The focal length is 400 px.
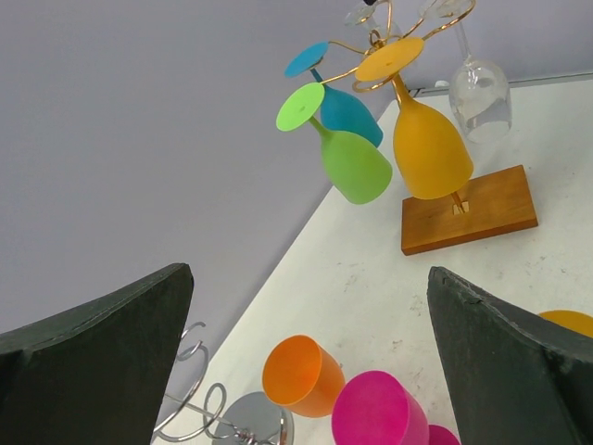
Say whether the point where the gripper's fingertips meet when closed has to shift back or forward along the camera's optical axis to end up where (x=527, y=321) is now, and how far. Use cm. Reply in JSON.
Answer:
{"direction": "back", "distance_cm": 6.2}

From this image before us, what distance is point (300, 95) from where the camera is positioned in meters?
0.514

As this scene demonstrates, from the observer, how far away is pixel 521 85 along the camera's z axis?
0.788m

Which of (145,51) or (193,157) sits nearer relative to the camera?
(145,51)

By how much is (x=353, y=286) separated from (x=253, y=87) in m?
0.422

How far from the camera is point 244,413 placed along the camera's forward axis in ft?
2.117

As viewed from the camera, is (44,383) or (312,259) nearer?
(44,383)

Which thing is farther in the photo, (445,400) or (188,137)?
(188,137)

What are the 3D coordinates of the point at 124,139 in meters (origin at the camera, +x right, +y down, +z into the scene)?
(-0.269, -0.130, 0.646)

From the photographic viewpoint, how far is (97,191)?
0.634 metres

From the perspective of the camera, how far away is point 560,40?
2.420 feet

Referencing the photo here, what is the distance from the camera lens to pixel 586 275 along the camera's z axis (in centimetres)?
48.8

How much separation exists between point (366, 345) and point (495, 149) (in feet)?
1.403

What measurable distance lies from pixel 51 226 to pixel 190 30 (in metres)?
0.383

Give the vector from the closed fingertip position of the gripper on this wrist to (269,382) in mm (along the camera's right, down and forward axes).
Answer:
(-36, 171, 325)

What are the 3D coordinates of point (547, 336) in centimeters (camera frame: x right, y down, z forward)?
(5.1, 2.3, 7.7)

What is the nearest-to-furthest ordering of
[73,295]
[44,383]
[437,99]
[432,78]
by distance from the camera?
[44,383] → [73,295] → [437,99] → [432,78]

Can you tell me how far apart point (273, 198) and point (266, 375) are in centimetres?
44.0

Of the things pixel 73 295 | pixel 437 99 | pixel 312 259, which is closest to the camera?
pixel 73 295

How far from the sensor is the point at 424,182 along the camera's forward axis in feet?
1.531

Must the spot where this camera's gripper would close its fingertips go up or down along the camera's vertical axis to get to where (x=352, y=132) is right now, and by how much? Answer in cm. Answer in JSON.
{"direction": "up", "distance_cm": 15.3}

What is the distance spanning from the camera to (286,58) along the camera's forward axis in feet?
2.686

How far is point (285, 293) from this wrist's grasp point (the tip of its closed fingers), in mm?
660

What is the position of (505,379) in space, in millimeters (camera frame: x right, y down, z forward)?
(45, 33, 82)

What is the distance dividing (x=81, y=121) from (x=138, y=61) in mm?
130

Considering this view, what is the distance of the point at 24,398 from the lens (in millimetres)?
69

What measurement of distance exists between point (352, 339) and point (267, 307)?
0.224 meters
